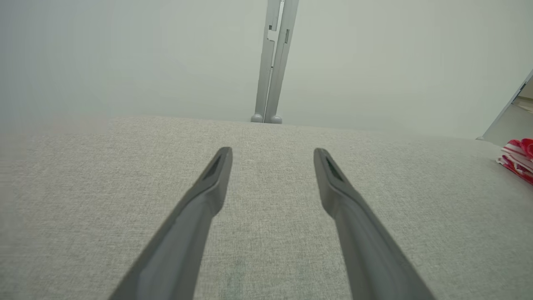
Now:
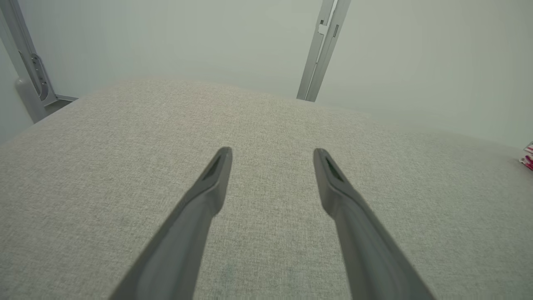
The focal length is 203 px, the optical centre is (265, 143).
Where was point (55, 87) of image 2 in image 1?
out of view
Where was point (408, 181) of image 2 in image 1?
[397, 233]
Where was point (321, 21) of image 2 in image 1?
[270, 27]
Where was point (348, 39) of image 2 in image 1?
[302, 43]
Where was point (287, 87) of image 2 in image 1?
[242, 101]
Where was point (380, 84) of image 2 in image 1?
[341, 88]
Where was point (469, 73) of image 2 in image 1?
[426, 68]
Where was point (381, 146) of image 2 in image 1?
[356, 179]
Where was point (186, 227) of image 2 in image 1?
on the gripper
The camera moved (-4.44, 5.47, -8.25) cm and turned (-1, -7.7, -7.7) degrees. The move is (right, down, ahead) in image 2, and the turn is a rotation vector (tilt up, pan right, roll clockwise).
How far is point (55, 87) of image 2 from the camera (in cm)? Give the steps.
Match in image 1: out of view, so can't triangulate
Depth by eye ~ 78.9 cm
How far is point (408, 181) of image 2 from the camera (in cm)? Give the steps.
Match in image 1: (397, 233)
Lens distortion: small
Corrected for the turn = (397, 233) rotated by (1, 7.7, 7.7) degrees = (423, 258)
Shift in y = 258 - 181 = 77 px
Pixels from centre = 258 - 143 = 115 px
Depth = (focal length * move down - pixels from centre * move ahead) / shift = (203 * 5.47 - 115 * (-8.25)) / 77 = (1110.41 - (-948.75)) / 77 = 2059.16 / 77 = 26.7 cm
